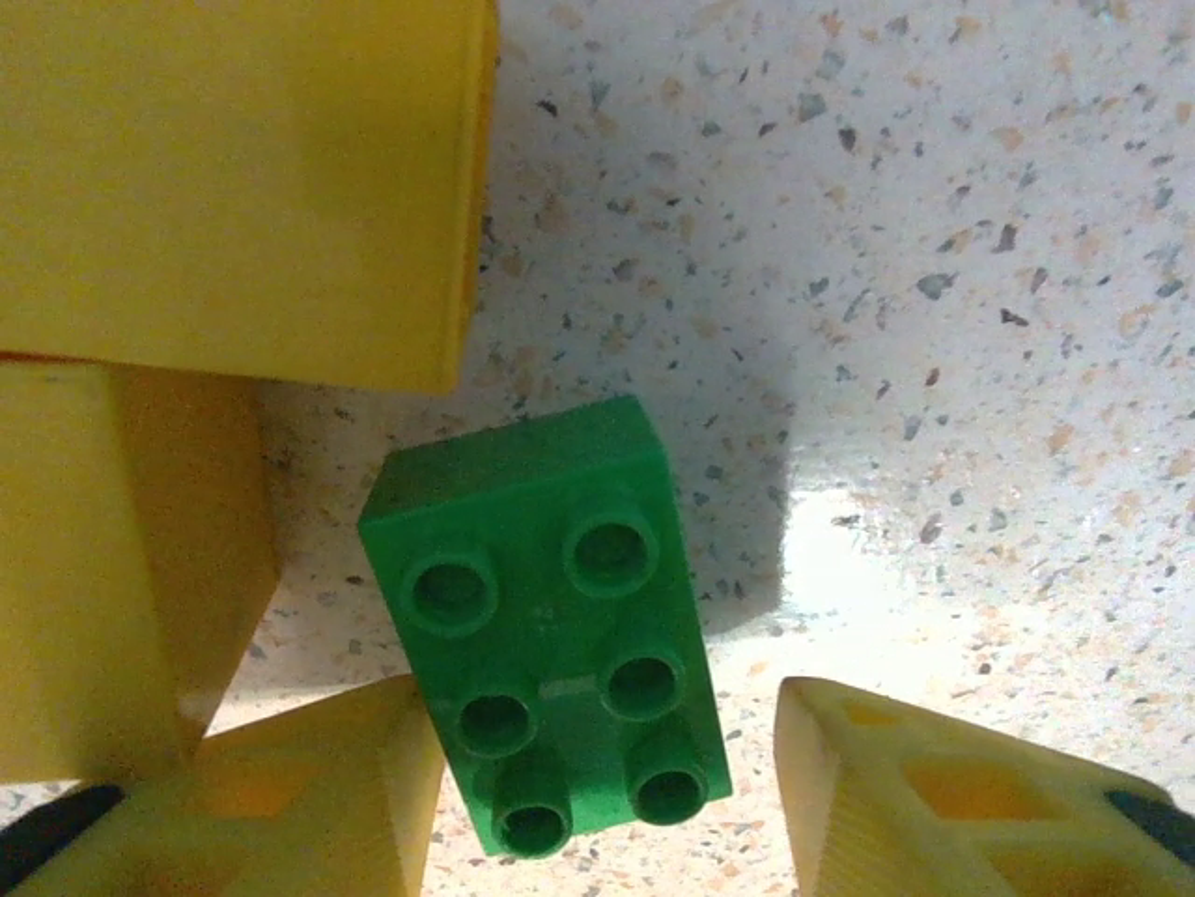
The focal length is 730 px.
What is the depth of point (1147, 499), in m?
0.103
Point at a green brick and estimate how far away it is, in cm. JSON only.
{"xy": [525, 542], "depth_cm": 7.3}
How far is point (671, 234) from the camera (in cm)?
8.3
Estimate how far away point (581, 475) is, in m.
0.072
